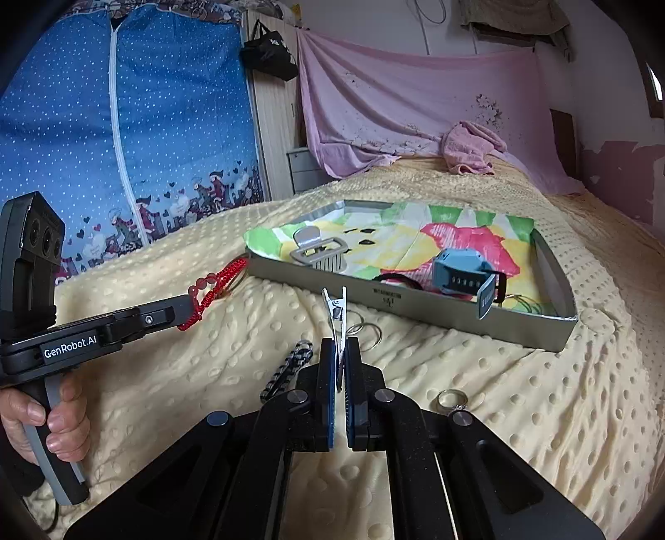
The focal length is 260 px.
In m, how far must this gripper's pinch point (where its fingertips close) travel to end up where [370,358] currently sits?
0.053

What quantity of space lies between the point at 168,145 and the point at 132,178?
0.197 meters

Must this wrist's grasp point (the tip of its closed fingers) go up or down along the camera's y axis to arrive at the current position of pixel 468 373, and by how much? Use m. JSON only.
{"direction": "down", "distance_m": 0.026}

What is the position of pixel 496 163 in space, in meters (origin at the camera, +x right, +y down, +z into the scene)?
(0.751, -0.538, 0.913)

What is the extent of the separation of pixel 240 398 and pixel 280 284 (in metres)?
0.135

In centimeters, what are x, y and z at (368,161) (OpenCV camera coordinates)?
(18.6, -64.2, 127.5)

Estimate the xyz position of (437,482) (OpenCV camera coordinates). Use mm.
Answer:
(23, 46, 41)

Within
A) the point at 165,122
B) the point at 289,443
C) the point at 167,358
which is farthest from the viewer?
the point at 165,122

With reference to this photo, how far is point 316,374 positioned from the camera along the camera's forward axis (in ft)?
0.302

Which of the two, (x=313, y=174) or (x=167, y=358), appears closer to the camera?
(x=167, y=358)

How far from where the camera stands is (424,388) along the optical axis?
0.473ft

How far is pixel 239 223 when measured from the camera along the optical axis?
1.434 ft

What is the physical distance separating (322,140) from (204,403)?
152.4 centimetres

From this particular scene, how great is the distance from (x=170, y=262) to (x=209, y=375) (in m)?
0.215

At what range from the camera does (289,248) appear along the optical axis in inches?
13.20

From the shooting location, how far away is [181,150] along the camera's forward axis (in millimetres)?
784

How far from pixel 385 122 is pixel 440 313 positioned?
1.462m

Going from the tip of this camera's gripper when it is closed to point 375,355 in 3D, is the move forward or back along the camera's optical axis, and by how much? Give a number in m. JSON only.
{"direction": "forward", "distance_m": 0.045}

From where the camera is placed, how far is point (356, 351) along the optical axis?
0.104 m

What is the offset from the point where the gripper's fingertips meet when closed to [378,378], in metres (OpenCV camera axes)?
(0.015, 0.001, -0.038)

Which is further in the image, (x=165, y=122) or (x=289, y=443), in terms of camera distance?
(x=165, y=122)

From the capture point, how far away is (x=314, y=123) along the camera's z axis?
1365 mm

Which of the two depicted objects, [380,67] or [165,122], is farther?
[380,67]

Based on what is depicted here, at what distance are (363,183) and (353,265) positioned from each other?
58.1 centimetres

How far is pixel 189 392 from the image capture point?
160 mm

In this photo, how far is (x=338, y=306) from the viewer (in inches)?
5.21

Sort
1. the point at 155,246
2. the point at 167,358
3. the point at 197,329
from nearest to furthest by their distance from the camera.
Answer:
the point at 167,358, the point at 197,329, the point at 155,246
